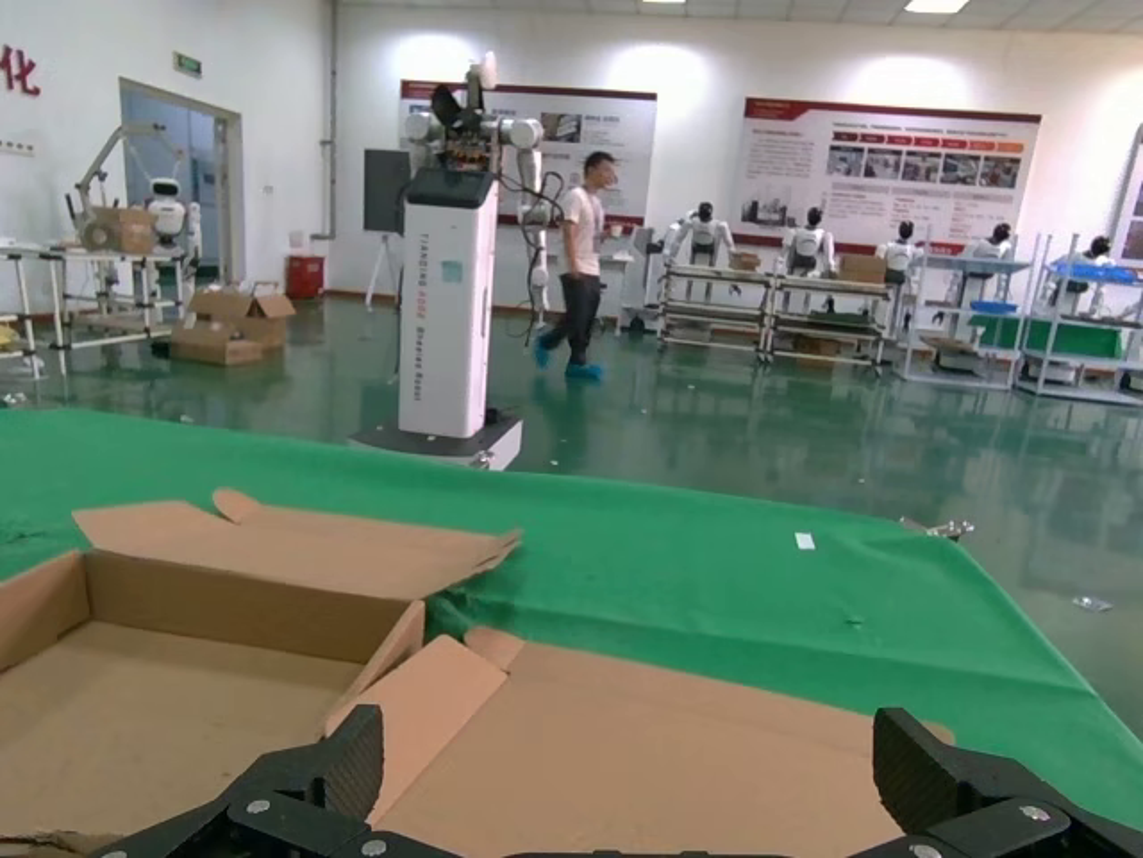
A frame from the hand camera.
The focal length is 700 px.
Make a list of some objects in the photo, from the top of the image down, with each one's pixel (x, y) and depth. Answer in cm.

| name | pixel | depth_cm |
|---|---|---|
| green exit sign | [186, 65] | 537.8 |
| wall poster | [575, 122] | 648.7 |
| white humanoid robot | [461, 156] | 259.3 |
| black tripod screen | [386, 172] | 665.3 |
| wall poster | [959, 176] | 618.9 |
| brown cardboard box | [120, 229] | 422.7 |
| white humanoid robot | [708, 235] | 620.6 |
| white humanoid robot | [808, 251] | 619.6 |
| white humanoid robot | [901, 256] | 593.4 |
| brown cardboard box | [745, 261] | 622.6 |
| brown cardboard box | [859, 269] | 608.7 |
| red box | [306, 277] | 670.6 |
| white humanoid robot | [1068, 294] | 525.7 |
| metal workbench | [677, 308] | 623.7 |
| open cardboard box | [154, 664] | 43.7 |
| brown cardboard box | [145, 669] | 43.1 |
| brown cardboard box | [497, 744] | 36.9 |

